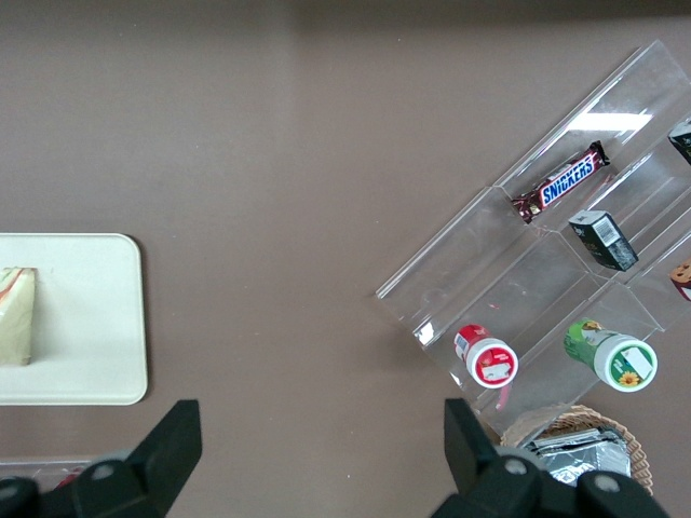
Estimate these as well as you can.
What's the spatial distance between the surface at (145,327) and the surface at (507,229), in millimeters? Estimated: 547mm.
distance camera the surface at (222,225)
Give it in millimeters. It's 615mm away.
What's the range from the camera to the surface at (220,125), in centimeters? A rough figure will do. The surface at (220,125) sits about 60cm away.
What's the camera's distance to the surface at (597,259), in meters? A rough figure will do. Roughly 0.51m.
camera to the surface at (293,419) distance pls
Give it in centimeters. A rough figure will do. About 65cm from the camera.
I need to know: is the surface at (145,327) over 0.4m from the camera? yes
